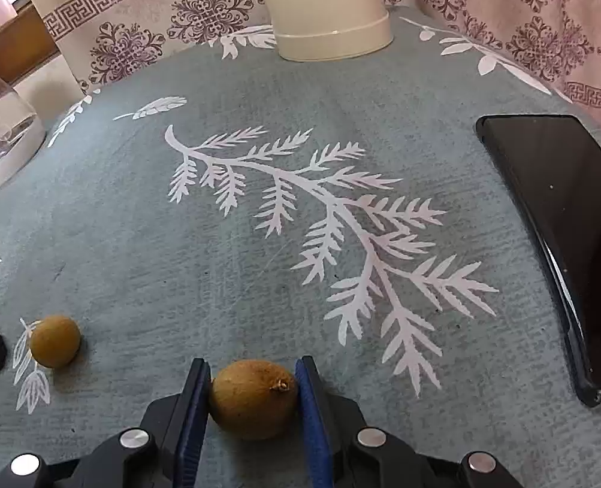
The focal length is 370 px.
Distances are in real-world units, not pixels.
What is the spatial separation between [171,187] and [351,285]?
0.144m

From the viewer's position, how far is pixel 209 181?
8.61 inches

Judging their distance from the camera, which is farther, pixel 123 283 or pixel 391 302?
pixel 123 283

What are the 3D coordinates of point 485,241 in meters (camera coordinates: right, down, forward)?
(0.080, -0.003, 0.145)

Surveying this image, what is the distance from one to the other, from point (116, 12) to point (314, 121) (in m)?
0.478

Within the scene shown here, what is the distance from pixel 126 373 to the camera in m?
0.140

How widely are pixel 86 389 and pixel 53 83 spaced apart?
2.181 feet

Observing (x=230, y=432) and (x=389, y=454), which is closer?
(x=389, y=454)

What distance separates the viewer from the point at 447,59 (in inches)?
10.48

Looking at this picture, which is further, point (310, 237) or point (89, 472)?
point (310, 237)

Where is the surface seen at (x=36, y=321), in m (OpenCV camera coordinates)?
(-0.157, 0.044, 0.177)

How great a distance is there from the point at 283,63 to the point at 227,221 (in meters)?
0.229

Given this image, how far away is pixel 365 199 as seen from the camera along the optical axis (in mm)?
176

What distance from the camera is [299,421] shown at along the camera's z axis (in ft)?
0.369

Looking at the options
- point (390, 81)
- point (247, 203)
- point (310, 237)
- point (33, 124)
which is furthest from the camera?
point (33, 124)

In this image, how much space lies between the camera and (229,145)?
0.242 m

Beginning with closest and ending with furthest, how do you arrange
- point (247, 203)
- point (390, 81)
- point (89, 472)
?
point (89, 472), point (247, 203), point (390, 81)

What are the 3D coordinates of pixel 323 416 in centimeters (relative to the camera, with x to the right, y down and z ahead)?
(0.7, 4.3, 8.5)

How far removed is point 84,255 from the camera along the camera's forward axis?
206mm

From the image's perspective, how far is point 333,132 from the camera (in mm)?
225

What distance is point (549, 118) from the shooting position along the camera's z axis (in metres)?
0.179

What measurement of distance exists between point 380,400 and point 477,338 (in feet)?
0.136

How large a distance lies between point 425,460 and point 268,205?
14.6 centimetres
